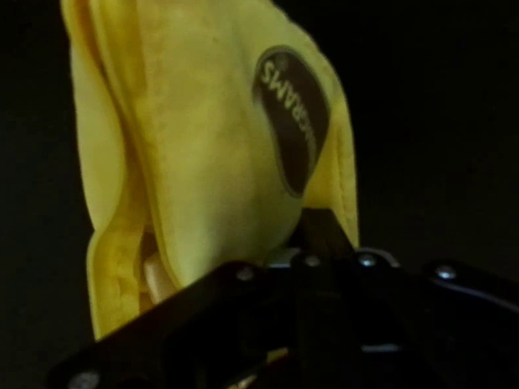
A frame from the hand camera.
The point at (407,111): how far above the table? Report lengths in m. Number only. 0.000
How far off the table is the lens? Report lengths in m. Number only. 0.157
